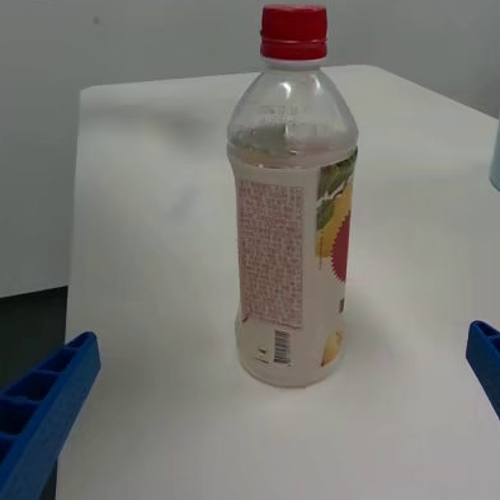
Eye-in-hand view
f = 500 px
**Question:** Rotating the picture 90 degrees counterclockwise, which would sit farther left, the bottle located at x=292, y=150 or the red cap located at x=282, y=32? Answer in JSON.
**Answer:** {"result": "the red cap"}

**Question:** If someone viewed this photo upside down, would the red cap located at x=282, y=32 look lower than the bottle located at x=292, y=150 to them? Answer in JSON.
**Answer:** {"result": "yes"}

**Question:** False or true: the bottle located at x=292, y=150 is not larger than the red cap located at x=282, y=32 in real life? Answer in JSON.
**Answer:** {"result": "false"}

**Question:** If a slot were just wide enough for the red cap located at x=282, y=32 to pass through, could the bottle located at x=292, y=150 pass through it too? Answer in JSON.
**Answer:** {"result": "no"}

